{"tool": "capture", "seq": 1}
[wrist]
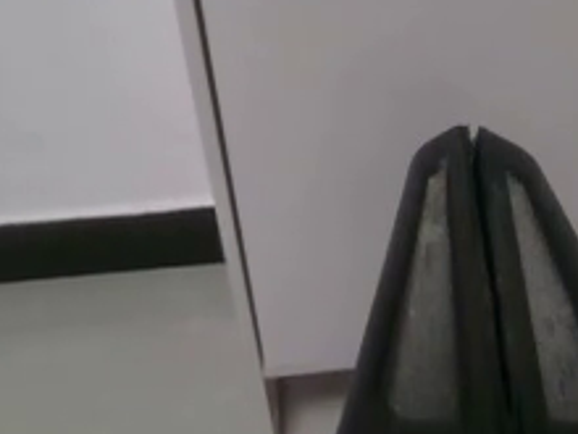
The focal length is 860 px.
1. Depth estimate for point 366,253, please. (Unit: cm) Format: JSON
{"result_cm": 46.0}
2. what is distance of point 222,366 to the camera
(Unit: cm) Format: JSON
{"result_cm": 68.5}
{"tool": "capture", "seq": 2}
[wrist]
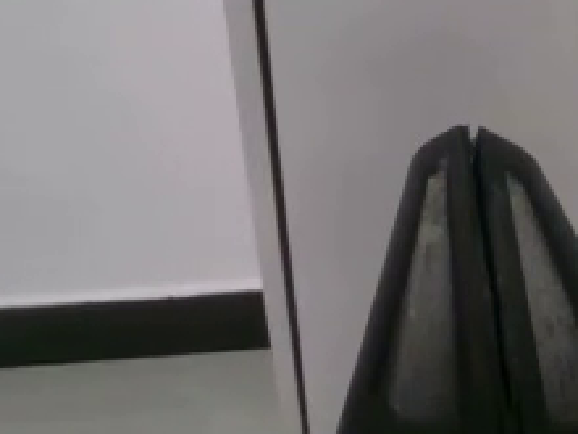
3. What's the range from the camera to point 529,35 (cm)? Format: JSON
{"result_cm": 23.0}
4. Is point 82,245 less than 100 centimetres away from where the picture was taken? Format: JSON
{"result": true}
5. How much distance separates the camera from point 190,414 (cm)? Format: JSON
{"result_cm": 62.7}
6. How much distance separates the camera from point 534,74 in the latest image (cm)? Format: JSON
{"result_cm": 23.9}
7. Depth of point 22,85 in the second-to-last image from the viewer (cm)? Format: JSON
{"result_cm": 65.2}
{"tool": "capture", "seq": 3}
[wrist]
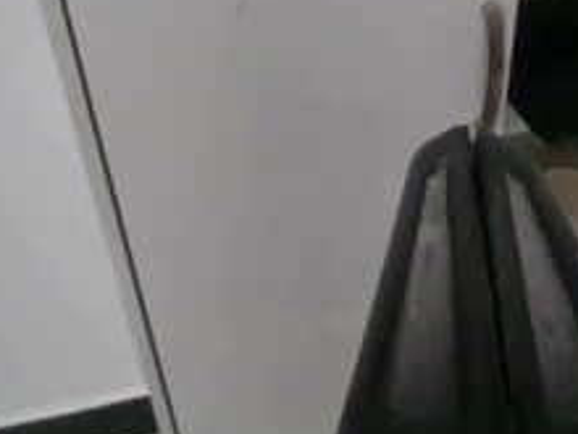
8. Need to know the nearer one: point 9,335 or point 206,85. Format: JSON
{"result": "point 206,85"}
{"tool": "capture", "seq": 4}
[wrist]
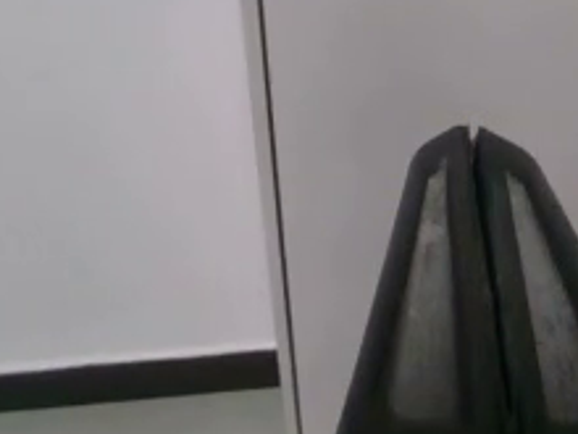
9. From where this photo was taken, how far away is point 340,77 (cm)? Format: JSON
{"result_cm": 41.6}
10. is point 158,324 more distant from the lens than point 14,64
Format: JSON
{"result": true}
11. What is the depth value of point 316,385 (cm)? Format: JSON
{"result_cm": 58.3}
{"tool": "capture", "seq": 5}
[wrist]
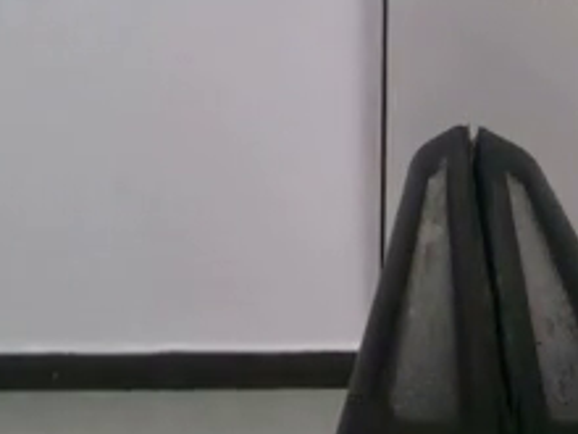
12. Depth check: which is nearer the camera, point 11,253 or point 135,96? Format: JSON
{"result": "point 135,96"}
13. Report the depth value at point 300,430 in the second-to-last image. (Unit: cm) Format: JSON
{"result_cm": 61.7}
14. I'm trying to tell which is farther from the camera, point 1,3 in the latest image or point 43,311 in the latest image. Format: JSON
{"result": "point 43,311 in the latest image"}
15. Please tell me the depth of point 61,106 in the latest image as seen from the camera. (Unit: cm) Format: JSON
{"result_cm": 72.1}
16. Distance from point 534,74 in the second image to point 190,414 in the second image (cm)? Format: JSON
{"result_cm": 45.0}
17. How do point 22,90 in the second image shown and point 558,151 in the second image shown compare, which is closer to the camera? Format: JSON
{"result": "point 558,151 in the second image shown"}
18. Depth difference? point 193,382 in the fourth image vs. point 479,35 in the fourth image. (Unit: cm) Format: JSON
{"result_cm": 53.2}
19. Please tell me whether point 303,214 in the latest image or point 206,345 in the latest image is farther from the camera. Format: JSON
{"result": "point 206,345 in the latest image"}
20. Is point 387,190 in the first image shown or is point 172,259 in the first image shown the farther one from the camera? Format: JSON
{"result": "point 172,259 in the first image shown"}
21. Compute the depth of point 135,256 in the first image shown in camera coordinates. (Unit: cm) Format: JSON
{"result_cm": 75.0}
